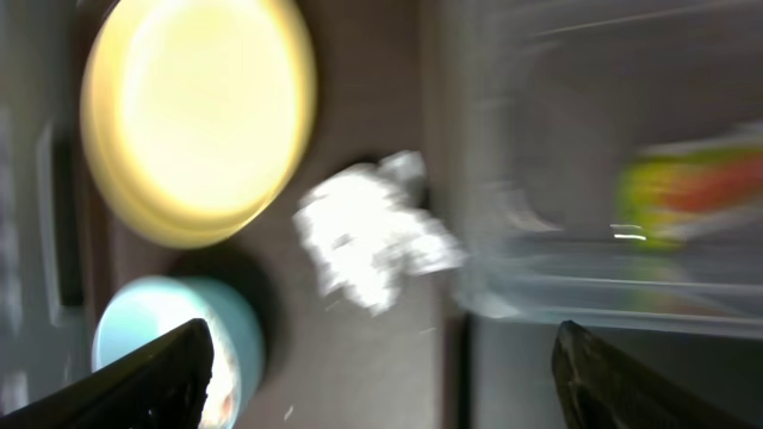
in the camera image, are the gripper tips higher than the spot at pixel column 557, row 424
Yes
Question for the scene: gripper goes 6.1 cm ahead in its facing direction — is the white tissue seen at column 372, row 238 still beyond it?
Yes
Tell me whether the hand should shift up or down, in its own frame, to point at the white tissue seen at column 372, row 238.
Down
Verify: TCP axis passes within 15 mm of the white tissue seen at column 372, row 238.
No
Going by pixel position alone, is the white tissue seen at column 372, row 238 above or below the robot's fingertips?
Above
